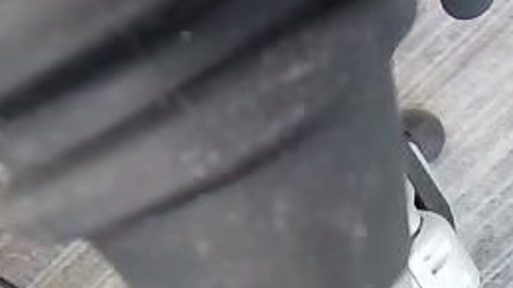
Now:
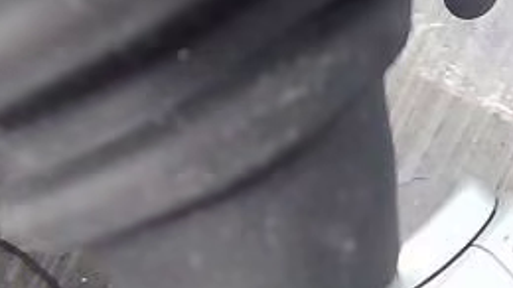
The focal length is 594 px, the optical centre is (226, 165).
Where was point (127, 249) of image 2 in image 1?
on the gripper
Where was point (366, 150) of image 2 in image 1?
on the gripper
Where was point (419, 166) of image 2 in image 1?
out of view
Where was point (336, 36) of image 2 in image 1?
on the gripper
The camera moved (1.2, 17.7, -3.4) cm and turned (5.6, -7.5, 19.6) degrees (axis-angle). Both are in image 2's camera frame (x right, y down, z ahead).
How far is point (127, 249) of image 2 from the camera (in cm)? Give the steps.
Match in image 1: it moves with the camera, so can't triangulate
Depth by eye ~ 6.1 cm
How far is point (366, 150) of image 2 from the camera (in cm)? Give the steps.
Match in image 1: it moves with the camera, so can't triangulate
Depth by eye ~ 6.2 cm
